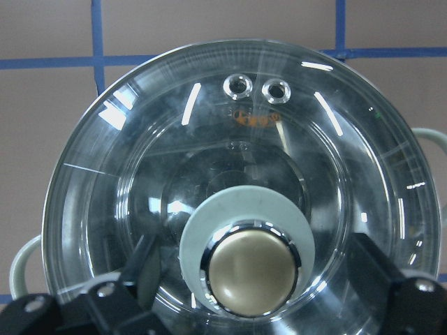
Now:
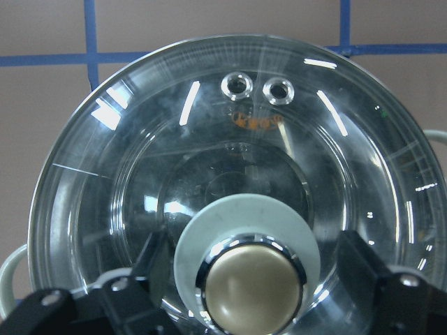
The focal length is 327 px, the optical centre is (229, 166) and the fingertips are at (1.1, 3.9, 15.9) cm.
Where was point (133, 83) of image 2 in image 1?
[138, 86]
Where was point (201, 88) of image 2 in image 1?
[204, 89]
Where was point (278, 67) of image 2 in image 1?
[276, 69]
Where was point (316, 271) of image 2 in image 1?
[310, 257]
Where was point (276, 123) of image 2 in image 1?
[275, 121]
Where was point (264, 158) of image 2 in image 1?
[263, 156]
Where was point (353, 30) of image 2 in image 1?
[348, 35]
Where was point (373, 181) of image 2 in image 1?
[366, 177]
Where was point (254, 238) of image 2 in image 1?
[253, 224]
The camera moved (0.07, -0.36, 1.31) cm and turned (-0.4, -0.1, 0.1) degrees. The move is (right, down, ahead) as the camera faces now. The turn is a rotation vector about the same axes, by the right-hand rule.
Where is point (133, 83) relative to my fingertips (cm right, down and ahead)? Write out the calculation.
In image 1: (138, 86)
Lens distortion: small
With the camera's turn undone = (138, 86) rotated by (0.4, 0.1, -0.1) degrees = (138, 84)
Disparity in x = 138 - 133 = 5 px, too small to triangulate
Depth ≈ 17.9 cm
Right of the camera = (x - centre x) * depth / focal length = (133 - 229) * 17.9 / 327 = -5.3 cm
Down from the camera = (y - centre y) * depth / focal length = (83 - 166) * 17.9 / 327 = -4.5 cm
Offset = (right, down, depth) - fingertips = (-5.3, -4.5, 17.9) - (1.1, 3.9, 15.9) = (-6.4, -8.4, 2.0) cm
Between the fingers? no
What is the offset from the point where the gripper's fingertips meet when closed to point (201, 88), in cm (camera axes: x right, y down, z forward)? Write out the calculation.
In image 1: (204, 89)
Lens distortion: small
With the camera's turn undone = (204, 89) rotated by (0.4, 0.1, -0.1) degrees = (204, 87)
Disparity in x = 204 - 201 = 3 px, too small to triangulate
Depth ≈ 18.1 cm
Right of the camera = (x - centre x) * depth / focal length = (201 - 229) * 18.1 / 327 = -1.5 cm
Down from the camera = (y - centre y) * depth / focal length = (88 - 166) * 18.1 / 327 = -4.3 cm
Offset = (right, down, depth) - fingertips = (-1.5, -4.3, 18.1) - (1.1, 3.9, 15.9) = (-2.6, -8.2, 2.2) cm
Between the fingers? no
